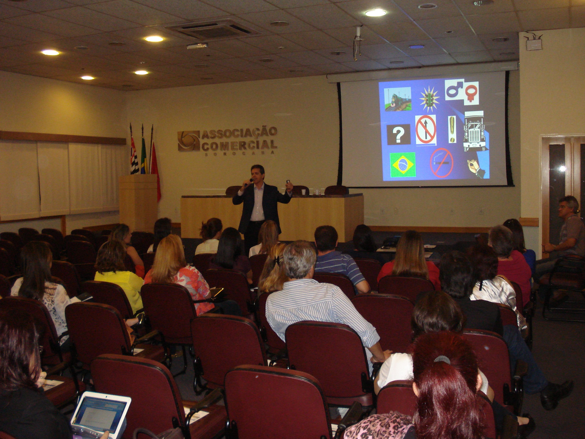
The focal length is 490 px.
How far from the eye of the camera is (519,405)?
8.38 feet

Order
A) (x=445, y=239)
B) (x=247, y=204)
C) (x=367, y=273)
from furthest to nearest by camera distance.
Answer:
1. (x=445, y=239)
2. (x=247, y=204)
3. (x=367, y=273)

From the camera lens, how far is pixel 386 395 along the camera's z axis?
182 centimetres

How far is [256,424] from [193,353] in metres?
1.60

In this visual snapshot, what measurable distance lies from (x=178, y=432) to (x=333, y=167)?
9841 millimetres

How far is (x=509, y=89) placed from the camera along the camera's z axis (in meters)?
9.94

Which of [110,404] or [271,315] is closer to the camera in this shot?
[110,404]

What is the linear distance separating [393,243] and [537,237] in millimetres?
2455

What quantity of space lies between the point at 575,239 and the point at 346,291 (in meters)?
3.76

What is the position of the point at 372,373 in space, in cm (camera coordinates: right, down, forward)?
(45, 87, 276)

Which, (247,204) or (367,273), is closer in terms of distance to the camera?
(367,273)

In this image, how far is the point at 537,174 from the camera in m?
7.44

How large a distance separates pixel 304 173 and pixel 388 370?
9.85m

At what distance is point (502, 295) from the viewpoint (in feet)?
10.8

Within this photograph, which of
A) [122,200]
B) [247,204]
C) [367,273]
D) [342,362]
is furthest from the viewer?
[122,200]

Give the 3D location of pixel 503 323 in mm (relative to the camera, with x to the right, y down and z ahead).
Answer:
(1308, 646, 3039)

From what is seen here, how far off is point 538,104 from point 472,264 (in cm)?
552

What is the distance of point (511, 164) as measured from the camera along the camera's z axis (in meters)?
10.2

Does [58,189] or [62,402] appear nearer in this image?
[62,402]

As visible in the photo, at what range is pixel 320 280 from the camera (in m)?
3.85

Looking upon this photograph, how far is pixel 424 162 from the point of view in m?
10.7

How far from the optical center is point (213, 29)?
727 cm

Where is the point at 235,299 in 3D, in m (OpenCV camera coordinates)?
(-0.50, 0.70, 4.31)
